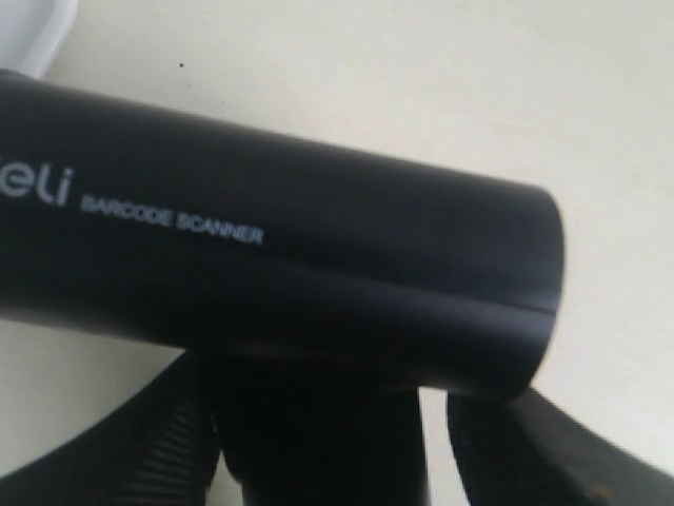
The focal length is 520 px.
Input: Along the viewing direction, how far away is the point at column 544, row 436?
Output: 81 millimetres.
Input: Order the point at column 38, row 135 and the tray at column 37, row 32 by distance to the camera: which is closest?
Output: The point at column 38, row 135.
Input: Nearer to camera: the point at column 468, row 82, or the point at column 634, row 469?
Output: The point at column 634, row 469.
